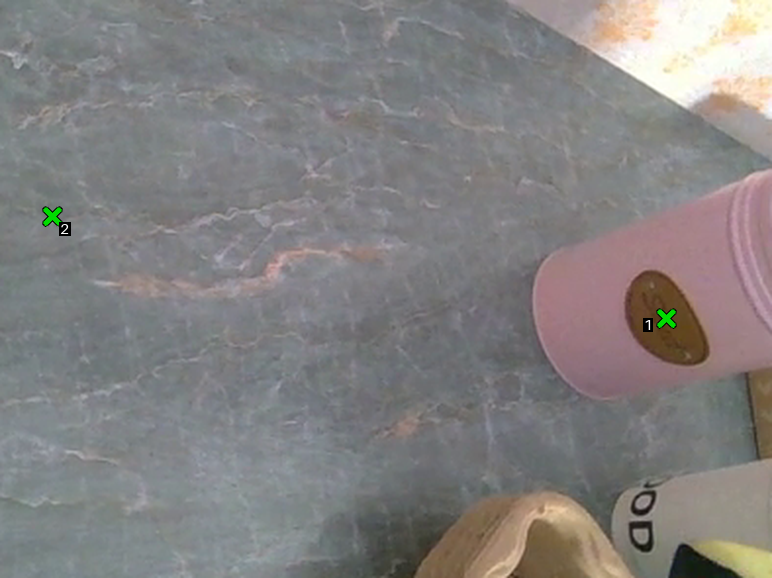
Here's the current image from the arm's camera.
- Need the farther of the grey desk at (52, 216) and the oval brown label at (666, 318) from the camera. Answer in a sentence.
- Between the grey desk at (52, 216) and the oval brown label at (666, 318), the object deeper in the scene is the oval brown label.
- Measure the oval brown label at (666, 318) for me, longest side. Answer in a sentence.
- Measured end to end, the oval brown label at (666, 318) is approximately 5.7 cm.
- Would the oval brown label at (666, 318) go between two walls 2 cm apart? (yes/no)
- No
